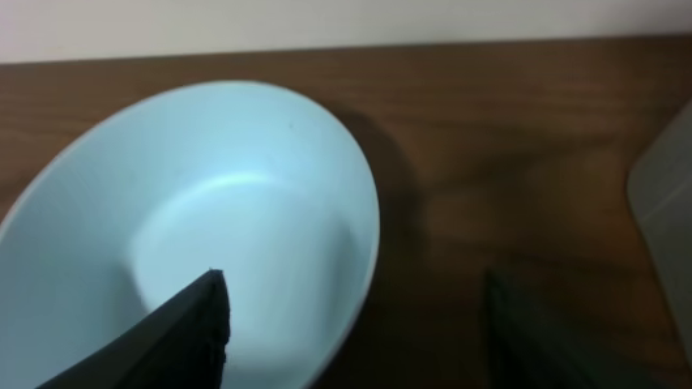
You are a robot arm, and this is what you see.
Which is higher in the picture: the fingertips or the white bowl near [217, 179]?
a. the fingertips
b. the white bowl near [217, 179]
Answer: b
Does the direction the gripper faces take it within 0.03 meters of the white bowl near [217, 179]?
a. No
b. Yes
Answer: a
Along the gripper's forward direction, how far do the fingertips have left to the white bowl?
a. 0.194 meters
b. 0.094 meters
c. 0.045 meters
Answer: b
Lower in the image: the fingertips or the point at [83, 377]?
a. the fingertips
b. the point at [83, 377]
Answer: b
